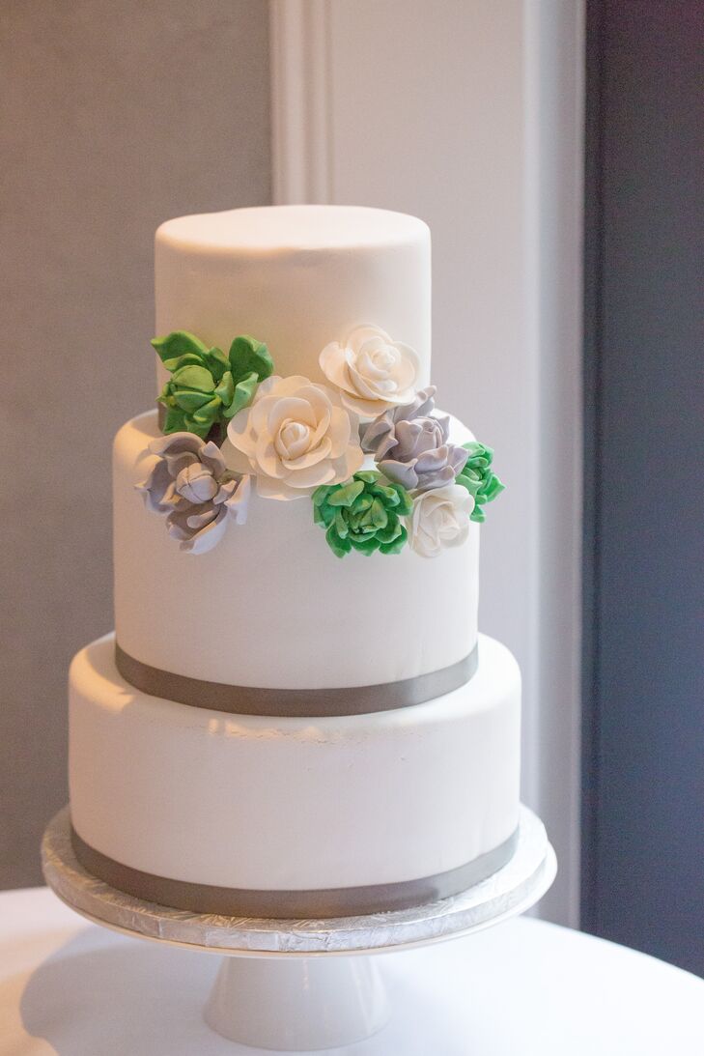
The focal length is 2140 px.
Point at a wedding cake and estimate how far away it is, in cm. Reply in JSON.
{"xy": [296, 591], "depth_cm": 118.1}
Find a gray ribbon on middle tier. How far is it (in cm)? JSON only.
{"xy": [295, 696], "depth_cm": 119.4}
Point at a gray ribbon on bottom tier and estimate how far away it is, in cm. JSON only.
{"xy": [290, 899], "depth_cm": 119.0}
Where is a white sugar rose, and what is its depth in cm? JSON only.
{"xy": [296, 438], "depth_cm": 114.4}
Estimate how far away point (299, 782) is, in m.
1.183
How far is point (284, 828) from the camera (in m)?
1.187
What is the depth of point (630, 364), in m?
1.590
